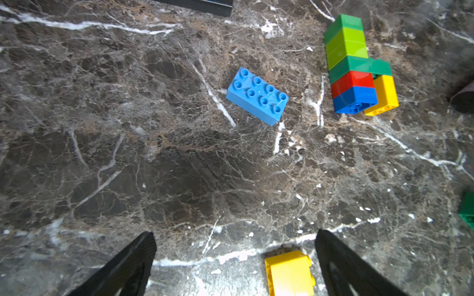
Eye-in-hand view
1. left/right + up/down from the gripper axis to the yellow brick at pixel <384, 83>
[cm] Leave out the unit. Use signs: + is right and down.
+19, -6
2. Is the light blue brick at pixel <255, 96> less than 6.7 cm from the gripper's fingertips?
no
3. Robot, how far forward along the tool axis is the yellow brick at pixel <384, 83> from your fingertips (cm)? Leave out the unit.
15
